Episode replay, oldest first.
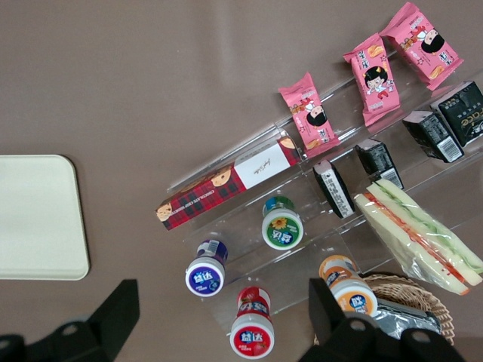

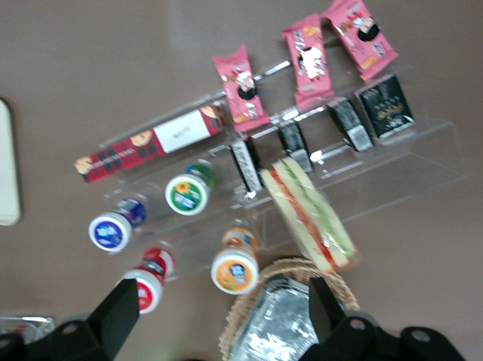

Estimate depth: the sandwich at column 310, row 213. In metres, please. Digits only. 0.338
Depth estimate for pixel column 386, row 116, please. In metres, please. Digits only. 0.392
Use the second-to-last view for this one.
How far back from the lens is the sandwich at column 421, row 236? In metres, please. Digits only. 0.331
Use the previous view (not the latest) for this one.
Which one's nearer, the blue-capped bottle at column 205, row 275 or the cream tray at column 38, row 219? blue-capped bottle
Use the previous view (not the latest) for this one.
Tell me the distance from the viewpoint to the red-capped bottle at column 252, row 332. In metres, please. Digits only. 0.353
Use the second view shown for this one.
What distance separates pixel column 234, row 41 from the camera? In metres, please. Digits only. 0.490
